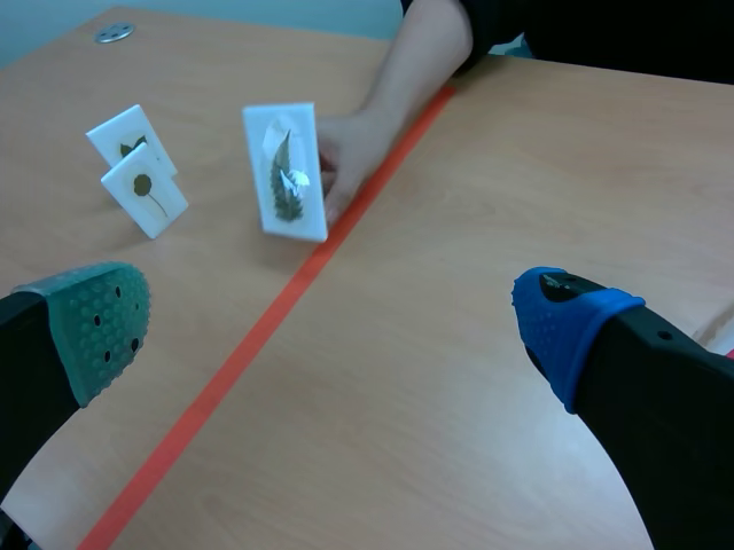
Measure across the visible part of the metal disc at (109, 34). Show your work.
True size: about 7.5 cm
Endpoints: (95, 39), (133, 26)
Size in pixels = sqrt((133 - 95)^2 + (39 - 26)^2) = 40 px
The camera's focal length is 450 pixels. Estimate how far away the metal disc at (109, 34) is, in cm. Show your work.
Distance = focal length * true size / size in pixels = 450 * 7.5 / 40 = 84.4 cm
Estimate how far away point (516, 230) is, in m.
0.427
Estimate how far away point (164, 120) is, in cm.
63.3
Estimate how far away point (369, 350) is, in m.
0.369
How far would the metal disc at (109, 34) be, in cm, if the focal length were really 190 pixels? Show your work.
Distance = focal length * true size / size in pixels = 190 * 7.5 / 40 = 35.6 cm
